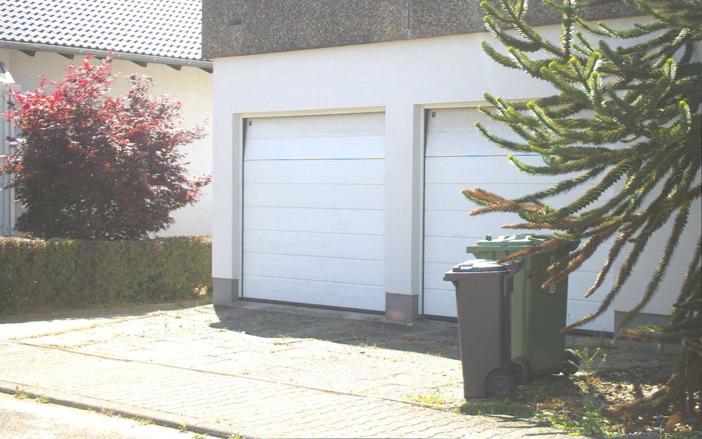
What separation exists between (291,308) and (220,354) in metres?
2.94

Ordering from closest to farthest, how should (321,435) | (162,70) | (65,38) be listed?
(321,435), (65,38), (162,70)

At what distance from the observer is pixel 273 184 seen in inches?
558

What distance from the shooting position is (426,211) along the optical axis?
12549mm

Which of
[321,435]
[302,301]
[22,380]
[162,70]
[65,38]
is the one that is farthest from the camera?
[162,70]

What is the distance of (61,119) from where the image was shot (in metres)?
16.6

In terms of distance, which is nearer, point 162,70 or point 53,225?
point 53,225

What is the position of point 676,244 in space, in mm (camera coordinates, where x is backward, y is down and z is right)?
(-10499, 249, 2748)

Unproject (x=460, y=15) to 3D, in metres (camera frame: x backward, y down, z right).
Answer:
(-11.95, -1.89, 1.07)

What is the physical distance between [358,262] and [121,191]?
496cm

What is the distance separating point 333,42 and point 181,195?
5095mm

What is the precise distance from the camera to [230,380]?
9709 mm

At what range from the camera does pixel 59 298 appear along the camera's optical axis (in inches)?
624

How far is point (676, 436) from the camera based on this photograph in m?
7.74

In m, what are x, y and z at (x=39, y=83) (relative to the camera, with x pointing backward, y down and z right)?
(-19.61, -2.05, -4.84)

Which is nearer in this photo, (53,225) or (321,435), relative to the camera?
(321,435)

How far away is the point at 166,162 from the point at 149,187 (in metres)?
0.69

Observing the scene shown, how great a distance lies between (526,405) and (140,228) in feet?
32.2

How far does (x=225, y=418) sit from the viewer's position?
822 cm

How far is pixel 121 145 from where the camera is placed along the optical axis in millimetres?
16532

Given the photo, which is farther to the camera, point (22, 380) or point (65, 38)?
point (65, 38)

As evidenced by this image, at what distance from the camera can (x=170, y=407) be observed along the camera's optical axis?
8.63 metres

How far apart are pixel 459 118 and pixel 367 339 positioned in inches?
93.3
